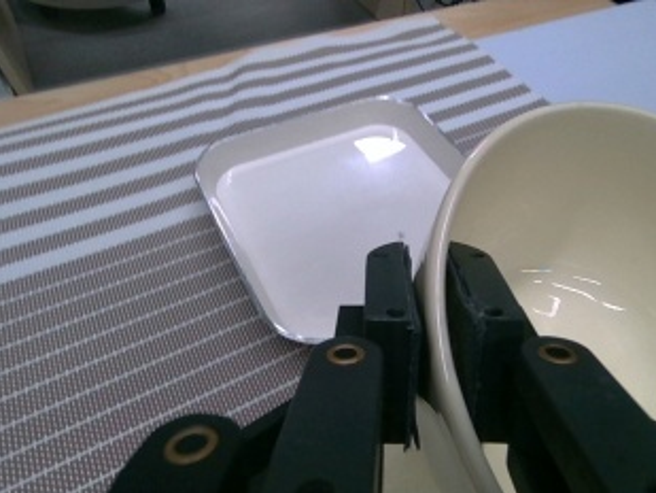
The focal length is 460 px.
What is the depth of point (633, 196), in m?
0.123
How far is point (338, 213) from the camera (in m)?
0.266
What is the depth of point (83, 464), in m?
0.176
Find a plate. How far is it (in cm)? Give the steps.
Position in the image: (323, 185)
Endpoints: (237, 258), (455, 149)
Size in the image = √((455 − 237)² + (258 − 149)²) = 244 px
Physical size ≈ 14.9 cm
Distance = focal length × physical size / size in the image = 460 × 14.9 / 244 = 28.1 cm
